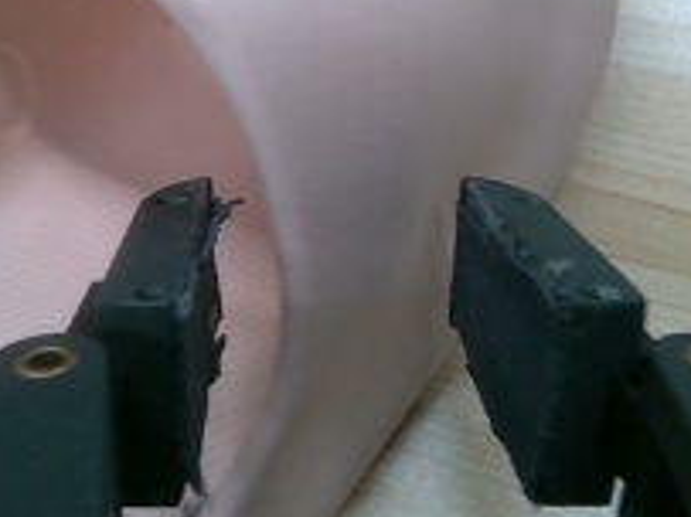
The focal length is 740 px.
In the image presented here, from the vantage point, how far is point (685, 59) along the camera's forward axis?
0.165 m

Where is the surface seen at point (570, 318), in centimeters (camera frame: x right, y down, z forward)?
(2.1, 0.5, 7.2)

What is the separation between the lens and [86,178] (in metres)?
0.160

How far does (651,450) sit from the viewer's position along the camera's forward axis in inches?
2.78

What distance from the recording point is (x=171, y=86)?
0.510ft

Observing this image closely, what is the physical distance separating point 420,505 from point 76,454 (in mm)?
87

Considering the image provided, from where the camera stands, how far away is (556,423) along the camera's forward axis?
0.076 metres

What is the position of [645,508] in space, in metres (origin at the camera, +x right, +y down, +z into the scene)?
(0.027, 0.023, 0.072)

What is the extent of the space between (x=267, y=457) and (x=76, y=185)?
9.3 cm

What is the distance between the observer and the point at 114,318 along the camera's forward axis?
70 millimetres

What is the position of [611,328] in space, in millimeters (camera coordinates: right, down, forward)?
(24, 6, 72)

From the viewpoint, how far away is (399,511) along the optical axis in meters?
0.133

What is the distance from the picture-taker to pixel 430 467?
13.5cm

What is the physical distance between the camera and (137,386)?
0.235ft
